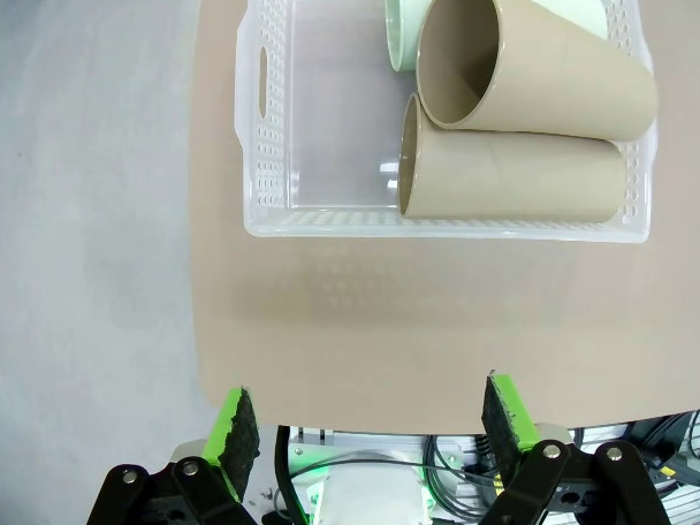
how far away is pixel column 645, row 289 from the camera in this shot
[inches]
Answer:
I'd estimate 12.9 inches.
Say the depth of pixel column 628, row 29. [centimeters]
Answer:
Looks like 22.8 centimeters.
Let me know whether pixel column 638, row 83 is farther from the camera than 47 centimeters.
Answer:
nope
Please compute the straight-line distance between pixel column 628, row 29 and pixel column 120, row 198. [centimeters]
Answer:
Estimated: 140.9 centimeters.
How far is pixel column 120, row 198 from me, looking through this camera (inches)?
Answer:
Pixel column 120, row 198 sits about 48.9 inches away.
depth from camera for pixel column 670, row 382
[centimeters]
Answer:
Roughly 34.2 centimeters.
